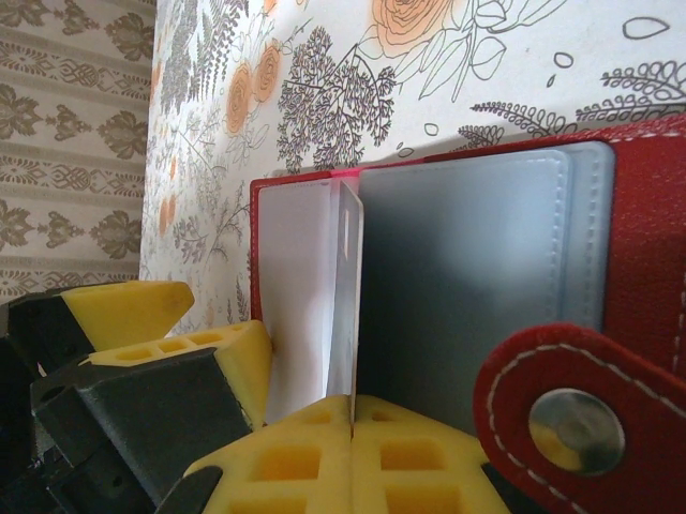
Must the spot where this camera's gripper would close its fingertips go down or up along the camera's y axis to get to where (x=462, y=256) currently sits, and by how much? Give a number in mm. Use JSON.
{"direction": "up", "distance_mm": 36}

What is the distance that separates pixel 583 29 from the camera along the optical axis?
0.07 metres

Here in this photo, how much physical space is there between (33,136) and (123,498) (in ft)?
1.89

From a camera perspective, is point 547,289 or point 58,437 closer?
point 547,289

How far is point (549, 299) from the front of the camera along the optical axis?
7.2cm

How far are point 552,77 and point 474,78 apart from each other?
0.066 feet

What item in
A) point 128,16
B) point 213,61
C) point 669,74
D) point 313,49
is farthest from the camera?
point 128,16

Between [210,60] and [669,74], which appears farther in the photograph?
[210,60]

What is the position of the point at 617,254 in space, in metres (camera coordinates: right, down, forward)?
(0.042, 0.000, 0.064)

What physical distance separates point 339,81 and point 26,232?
55.6 cm

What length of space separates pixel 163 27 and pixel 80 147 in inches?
8.05

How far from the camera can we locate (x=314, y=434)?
2.87 inches

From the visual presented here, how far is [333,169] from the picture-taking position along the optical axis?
146mm

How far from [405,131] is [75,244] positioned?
1.910 ft

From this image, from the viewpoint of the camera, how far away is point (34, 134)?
1.740ft

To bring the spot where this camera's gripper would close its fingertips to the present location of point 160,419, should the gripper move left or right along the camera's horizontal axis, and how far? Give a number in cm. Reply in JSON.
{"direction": "left", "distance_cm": 5.4}

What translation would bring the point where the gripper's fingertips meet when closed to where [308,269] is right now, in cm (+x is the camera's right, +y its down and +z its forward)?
(-1.4, -3.1, 5.0)

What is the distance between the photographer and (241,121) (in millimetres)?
229

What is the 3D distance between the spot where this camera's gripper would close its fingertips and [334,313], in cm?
3.8

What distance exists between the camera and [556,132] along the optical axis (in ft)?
0.26

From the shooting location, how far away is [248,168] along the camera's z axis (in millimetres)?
217

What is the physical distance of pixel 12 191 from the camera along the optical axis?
51.8 centimetres

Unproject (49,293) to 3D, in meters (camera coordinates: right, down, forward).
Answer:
(-0.150, 0.019, 0.209)

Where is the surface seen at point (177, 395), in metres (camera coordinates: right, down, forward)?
(-0.049, 0.040, 0.121)

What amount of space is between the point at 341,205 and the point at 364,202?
0.44 inches

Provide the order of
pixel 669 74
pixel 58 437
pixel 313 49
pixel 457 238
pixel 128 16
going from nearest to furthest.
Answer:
pixel 669 74, pixel 457 238, pixel 58 437, pixel 313 49, pixel 128 16
